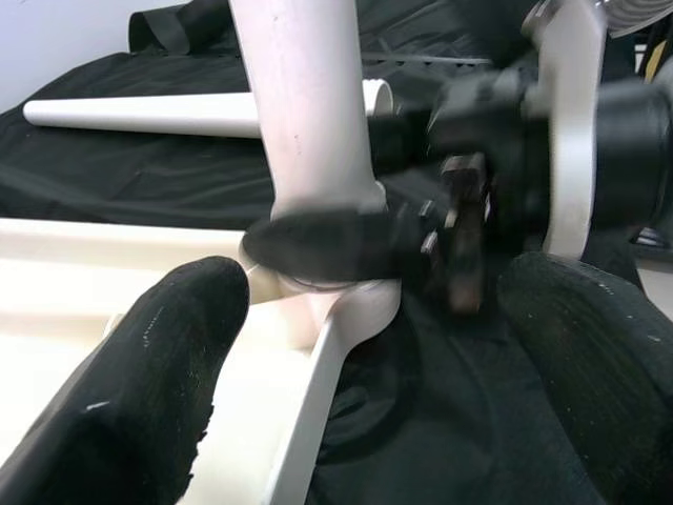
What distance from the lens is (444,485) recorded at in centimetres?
14.3

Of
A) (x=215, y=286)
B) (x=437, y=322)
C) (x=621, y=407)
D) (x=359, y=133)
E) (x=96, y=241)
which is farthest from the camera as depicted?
(x=96, y=241)

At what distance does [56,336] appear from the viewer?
21.8 cm

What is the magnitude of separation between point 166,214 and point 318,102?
0.628ft

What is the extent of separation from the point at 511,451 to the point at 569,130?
112 mm

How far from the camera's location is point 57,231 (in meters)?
0.249

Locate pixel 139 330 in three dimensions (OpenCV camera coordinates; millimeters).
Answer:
(-30, 12, 64)

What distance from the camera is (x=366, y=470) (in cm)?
15.0

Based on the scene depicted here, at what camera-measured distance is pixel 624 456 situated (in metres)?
0.061

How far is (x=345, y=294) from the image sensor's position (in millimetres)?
166

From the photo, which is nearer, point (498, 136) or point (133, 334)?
point (133, 334)

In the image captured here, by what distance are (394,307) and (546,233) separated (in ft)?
0.275

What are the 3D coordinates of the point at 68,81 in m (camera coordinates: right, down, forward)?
(-0.349, -0.220, 0.547)

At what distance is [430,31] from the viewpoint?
560 millimetres

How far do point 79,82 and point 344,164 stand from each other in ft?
1.780

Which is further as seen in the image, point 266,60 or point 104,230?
point 104,230

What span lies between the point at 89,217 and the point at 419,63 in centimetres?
39.2

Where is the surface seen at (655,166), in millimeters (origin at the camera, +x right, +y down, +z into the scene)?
(87, -23, 114)

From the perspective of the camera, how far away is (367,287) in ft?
0.561

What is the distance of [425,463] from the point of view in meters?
0.150

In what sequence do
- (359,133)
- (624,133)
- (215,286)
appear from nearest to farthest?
(215,286)
(624,133)
(359,133)

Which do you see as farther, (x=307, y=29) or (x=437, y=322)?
(x=437, y=322)

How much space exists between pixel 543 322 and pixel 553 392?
0.013m
